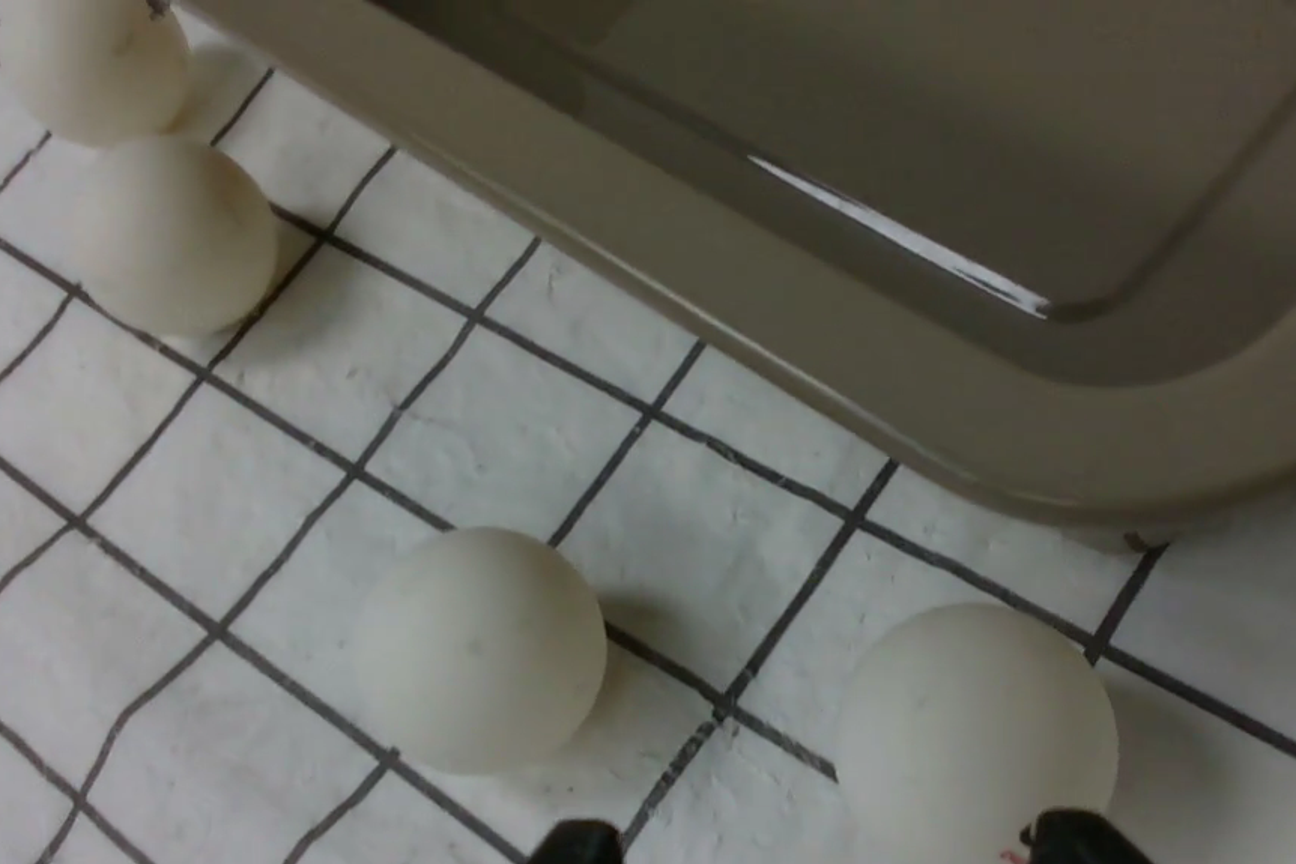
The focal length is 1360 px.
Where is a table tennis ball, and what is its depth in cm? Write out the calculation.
Pixel: (978, 715)
Endpoints: (867, 839), (1074, 648)
Size in pixels = √((1074 − 867)² + (839 − 648)²) = 282 px
Actual size ≈ 4.0 cm
Depth = focal length × actual size ÷ size in pixels = 1360 × 4.0 ÷ 282 = 19.3 cm
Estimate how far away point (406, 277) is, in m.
0.294
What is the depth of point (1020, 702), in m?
0.183
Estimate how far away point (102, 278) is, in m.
0.280
